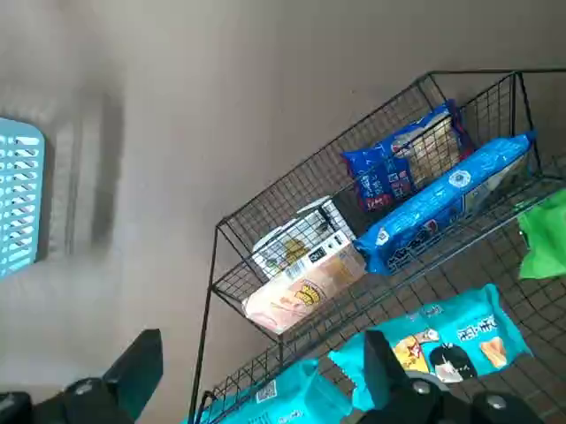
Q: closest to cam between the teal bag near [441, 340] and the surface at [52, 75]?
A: the teal bag near [441, 340]
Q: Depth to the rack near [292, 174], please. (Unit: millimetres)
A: Looks like 580 mm.
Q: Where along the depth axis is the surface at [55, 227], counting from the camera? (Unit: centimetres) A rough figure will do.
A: Maybe 61 cm.
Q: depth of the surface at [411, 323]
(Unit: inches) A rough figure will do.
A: Around 9 in.
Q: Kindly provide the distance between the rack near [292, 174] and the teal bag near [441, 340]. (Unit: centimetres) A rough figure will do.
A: approx 40 cm
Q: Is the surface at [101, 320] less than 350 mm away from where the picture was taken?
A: no
